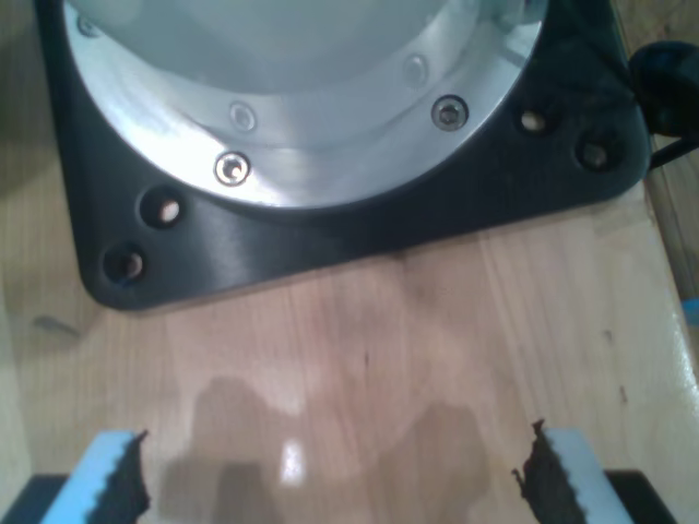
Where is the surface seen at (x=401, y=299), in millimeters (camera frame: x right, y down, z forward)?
(13, 8, 169)

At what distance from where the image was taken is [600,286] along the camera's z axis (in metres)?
0.166

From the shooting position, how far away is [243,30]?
8.7 centimetres

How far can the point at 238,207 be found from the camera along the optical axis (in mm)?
164

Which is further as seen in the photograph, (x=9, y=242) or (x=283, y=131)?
(x=9, y=242)

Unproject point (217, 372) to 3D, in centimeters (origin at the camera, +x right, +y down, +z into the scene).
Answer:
(-3.4, 2.7, 17.2)

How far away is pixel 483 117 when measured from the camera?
0.152m

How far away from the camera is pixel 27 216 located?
182 mm

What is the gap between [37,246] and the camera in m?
0.180

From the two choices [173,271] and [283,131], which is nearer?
[283,131]

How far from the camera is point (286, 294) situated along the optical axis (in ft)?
0.564

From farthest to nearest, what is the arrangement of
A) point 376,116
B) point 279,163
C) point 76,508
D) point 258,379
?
point 258,379
point 279,163
point 376,116
point 76,508

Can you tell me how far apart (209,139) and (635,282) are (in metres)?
0.109

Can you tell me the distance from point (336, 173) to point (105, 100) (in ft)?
0.200

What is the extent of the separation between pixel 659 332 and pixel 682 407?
0.061 ft

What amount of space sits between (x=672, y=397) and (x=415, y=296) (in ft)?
0.217

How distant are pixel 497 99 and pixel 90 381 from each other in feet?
0.407

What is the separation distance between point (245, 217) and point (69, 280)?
0.053 metres

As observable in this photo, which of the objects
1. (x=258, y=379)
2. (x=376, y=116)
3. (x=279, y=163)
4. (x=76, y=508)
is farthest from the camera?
(x=258, y=379)

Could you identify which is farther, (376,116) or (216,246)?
(216,246)

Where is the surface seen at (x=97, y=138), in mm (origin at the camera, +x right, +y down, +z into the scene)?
(-66, -34, 175)

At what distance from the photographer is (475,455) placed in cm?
16.4

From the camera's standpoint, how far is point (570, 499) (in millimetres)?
104
